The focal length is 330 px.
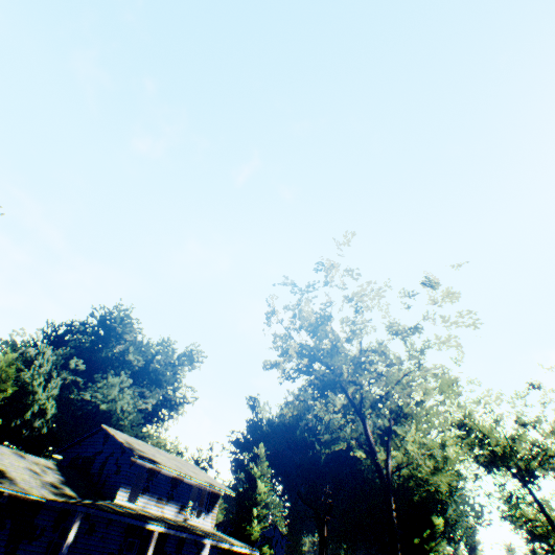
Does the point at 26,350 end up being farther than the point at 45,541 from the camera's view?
Yes

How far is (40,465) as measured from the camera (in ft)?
73.6

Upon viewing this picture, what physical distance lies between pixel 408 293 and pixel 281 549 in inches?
2795

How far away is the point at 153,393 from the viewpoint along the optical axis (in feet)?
138

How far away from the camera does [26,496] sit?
18682 mm

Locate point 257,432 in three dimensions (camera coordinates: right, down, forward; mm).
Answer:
(-4369, 33537, 72187)

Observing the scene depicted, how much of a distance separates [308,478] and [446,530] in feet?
100

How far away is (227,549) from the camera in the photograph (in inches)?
1821

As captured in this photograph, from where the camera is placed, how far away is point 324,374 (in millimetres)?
24882

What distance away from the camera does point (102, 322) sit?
47655 mm

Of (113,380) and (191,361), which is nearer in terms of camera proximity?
(113,380)

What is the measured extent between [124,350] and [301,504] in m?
56.5

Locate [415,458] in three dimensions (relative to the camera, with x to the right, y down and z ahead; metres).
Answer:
(9.53, 12.63, 23.64)

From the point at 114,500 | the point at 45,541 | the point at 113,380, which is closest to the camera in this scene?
the point at 45,541

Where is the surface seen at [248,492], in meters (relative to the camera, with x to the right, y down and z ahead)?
(-4.63, 33.71, 52.30)

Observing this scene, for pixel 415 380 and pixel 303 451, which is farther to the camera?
pixel 303 451

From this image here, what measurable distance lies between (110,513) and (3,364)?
72.9 ft

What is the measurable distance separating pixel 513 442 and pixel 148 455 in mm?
42607

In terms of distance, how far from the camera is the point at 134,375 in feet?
153

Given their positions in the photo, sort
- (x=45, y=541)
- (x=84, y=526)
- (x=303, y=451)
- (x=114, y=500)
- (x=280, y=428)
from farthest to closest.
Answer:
(x=280, y=428) > (x=303, y=451) > (x=114, y=500) > (x=84, y=526) > (x=45, y=541)

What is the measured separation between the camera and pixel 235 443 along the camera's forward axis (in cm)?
7576

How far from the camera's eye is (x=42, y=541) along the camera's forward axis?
18751 mm

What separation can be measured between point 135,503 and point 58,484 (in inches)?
222
